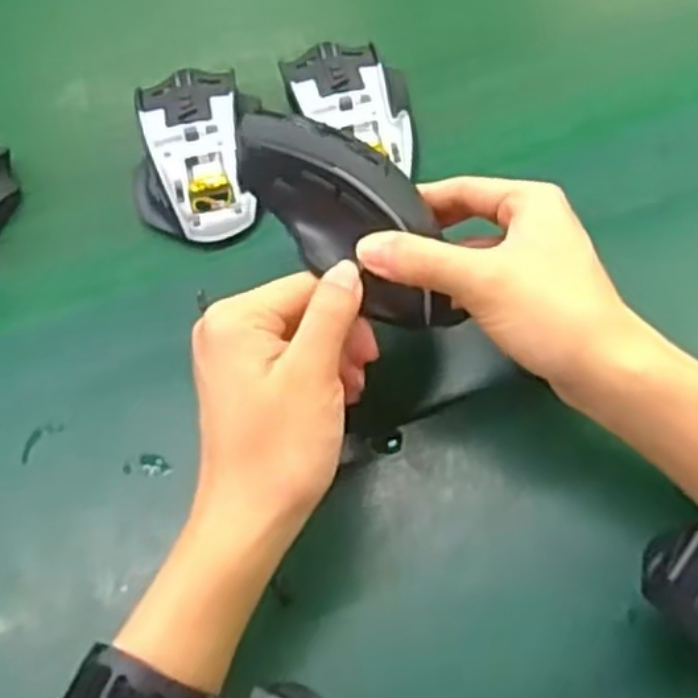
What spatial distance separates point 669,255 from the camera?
0.441 metres

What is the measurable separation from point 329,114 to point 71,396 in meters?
0.194

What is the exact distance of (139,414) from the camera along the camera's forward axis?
43.5 cm

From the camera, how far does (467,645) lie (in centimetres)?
37.7

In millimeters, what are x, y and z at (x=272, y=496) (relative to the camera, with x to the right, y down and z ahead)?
(-27, 51, 332)

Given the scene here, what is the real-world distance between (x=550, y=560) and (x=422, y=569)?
0.174ft

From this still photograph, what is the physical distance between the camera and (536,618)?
37.7 centimetres

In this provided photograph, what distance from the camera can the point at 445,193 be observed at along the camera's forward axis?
0.406 meters

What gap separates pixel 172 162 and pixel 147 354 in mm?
103

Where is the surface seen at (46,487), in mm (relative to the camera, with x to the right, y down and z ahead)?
(-138, 61, 425)

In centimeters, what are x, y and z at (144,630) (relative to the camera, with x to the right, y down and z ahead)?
(-7.1, 9.5, 32.8)

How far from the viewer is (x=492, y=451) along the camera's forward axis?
1.344ft

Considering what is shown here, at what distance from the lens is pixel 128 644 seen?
32.6cm

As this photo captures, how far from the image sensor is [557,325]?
0.348 m

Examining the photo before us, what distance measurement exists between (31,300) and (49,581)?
141 mm

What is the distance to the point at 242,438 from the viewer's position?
338 mm

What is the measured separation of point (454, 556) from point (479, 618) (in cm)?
2.6

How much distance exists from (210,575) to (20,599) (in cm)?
12.5
